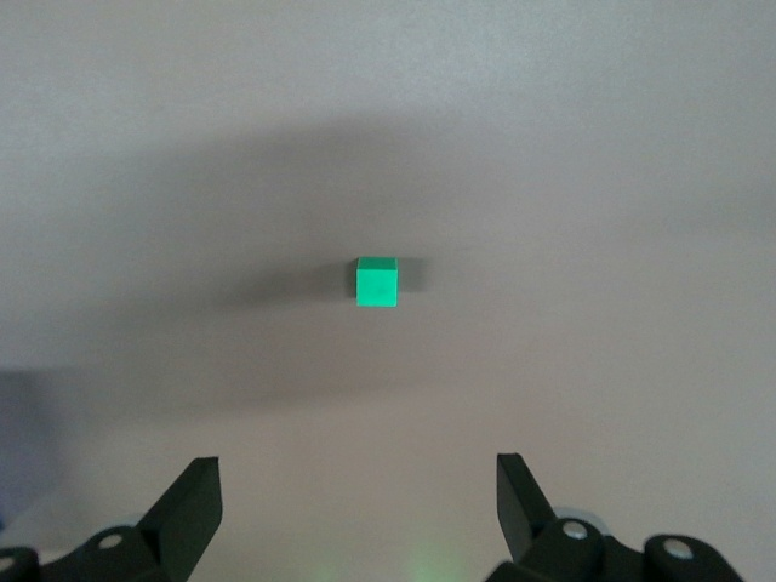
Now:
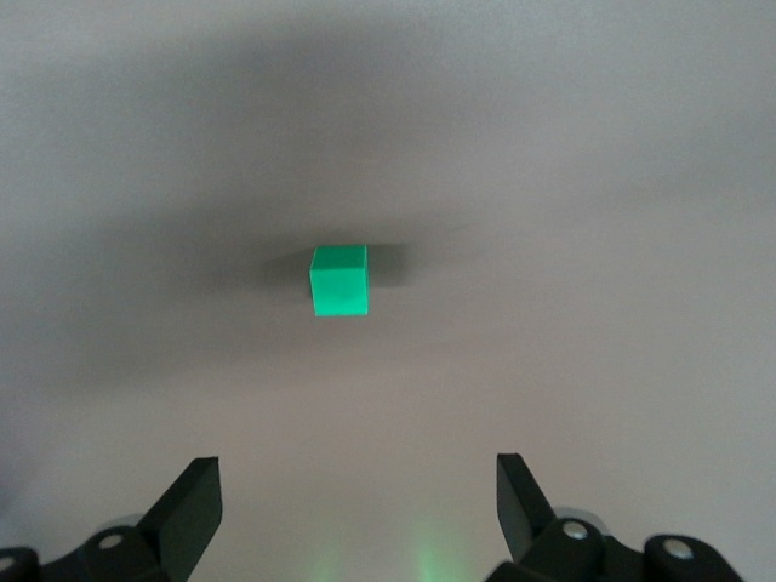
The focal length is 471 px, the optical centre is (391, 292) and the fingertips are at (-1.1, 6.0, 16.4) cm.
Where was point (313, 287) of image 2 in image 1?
[358, 282]
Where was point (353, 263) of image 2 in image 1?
[389, 266]
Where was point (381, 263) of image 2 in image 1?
[406, 273]
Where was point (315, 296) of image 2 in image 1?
[359, 289]
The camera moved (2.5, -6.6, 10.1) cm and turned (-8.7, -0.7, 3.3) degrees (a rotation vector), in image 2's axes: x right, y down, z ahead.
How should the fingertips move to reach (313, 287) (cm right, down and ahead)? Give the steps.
Same point in image 1: (358, 282)
Lens distortion: small
Corrected for the turn = (358, 282) rotated by (8.7, 0.7, -3.3) degrees = (361, 212)
Disparity in y = 212 − 287 = -75 px
Pixels from centre = 212 − 292 = -80 px
Depth = (focal length × move down − pixels from centre × move ahead) / disparity = (471 × (-6.6) − (-80) × 10.1) / (-75) = (-3108.6 − (-808)) / (-75) = -2300.6 / (-75) = 30.7 cm
Right of the camera = (x − centre x) × depth / focal length = (313 − 391) × 30.7 / 471 = -5.1 cm
Down from the camera = (y − centre y) × depth / focal length = (287 − 292) × 30.7 / 471 = -0.3 cm
Offset = (right, down, depth) − fingertips = (-5.1, -0.3, 30.7) − (-1.1, 6.0, 16.4) = (-4.0, -6.3, 14.3) cm
Is that point where the fingertips would close? no
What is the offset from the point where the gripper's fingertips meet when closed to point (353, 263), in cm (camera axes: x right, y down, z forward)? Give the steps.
Same point in image 1: (389, 266)
Lens distortion: small
Corrected for the turn = (389, 266) rotated by (8.7, 0.7, -3.3) degrees = (391, 193)
Disparity in y = 193 − 263 = -70 px
Pixels from centre = 193 − 292 = -99 px
Depth = (focal length × move down − pixels from centre × move ahead) / disparity = (471 × (-6.6) − (-99) × 10.1) / (-70) = (-3108.6 − (-999.9)) / (-70) = -2108.7 / (-70) = 30.1 cm
Right of the camera = (x − centre x) × depth / focal length = (353 − 391) × 30.1 / 471 = -2.4 cm
Down from the camera = (y − centre y) × depth / focal length = (263 − 292) × 30.1 / 471 = -1.9 cm
Offset = (right, down, depth) − fingertips = (-2.4, -1.9, 30.1) − (-1.1, 6.0, 16.4) = (-1.3, -7.9, 13.7) cm
Is that point where the fingertips would close? no
